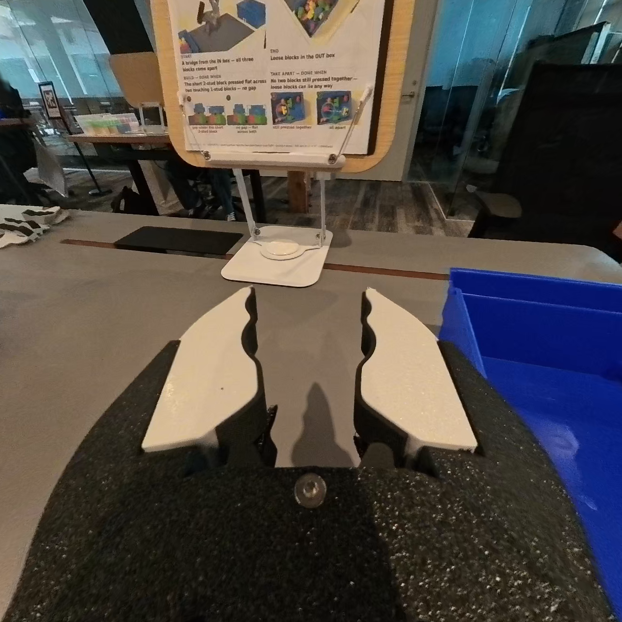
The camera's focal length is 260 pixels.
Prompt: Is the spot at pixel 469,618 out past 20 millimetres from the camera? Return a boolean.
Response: True

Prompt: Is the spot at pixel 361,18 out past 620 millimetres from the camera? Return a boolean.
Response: False

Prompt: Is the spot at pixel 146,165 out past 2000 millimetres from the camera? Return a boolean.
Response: True

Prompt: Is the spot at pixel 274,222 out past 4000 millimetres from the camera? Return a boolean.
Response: False

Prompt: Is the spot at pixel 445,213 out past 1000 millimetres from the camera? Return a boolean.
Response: True

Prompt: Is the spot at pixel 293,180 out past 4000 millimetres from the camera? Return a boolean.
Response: False

